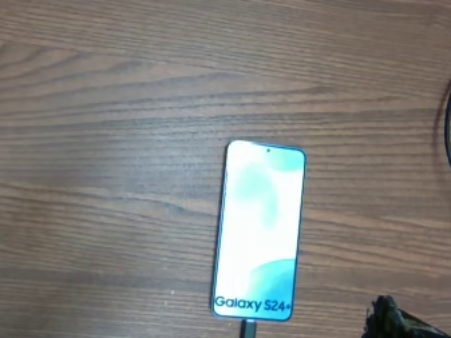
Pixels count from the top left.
[INFO] breadth of the phone: 0.074m.
[INFO] the phone major axis length: 0.158m.
[INFO] depth at the phone: 0.400m.
